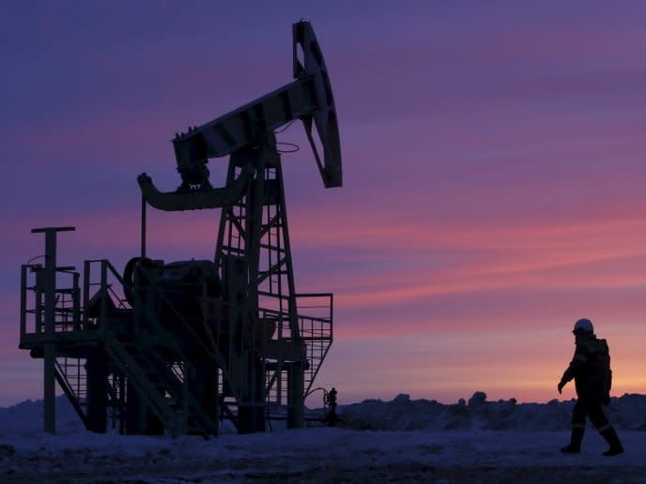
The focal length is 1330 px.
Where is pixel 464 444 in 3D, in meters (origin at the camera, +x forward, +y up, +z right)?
(20.27, -3.09, 2.16)

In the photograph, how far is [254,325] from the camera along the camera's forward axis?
31422mm

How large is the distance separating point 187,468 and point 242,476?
6.42 ft

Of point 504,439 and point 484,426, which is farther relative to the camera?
point 484,426

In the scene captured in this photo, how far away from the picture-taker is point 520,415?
3884 centimetres

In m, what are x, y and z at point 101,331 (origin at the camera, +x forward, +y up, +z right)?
(26.80, -1.81, -4.47)

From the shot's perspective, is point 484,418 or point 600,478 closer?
point 600,478

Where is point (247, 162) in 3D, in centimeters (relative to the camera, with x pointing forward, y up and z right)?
(3272, 196, -187)

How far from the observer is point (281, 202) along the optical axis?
33.8m

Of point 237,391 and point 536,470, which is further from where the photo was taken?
point 237,391

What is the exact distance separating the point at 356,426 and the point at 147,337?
37.8ft

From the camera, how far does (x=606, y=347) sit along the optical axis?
1734 centimetres

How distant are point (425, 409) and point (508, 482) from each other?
2873 cm

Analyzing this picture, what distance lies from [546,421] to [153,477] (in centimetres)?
2357

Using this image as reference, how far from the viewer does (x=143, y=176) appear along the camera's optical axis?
30.6 m

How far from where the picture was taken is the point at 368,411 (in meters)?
45.6

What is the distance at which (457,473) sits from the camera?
15961 mm

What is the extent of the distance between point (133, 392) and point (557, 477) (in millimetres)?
14943

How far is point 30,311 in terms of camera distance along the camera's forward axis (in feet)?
90.8

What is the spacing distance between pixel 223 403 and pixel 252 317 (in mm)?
2128

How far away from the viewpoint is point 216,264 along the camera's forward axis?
102ft

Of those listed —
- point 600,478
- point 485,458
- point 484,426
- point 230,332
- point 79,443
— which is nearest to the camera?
point 600,478

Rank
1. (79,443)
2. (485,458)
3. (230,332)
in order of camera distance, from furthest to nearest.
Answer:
(230,332), (79,443), (485,458)
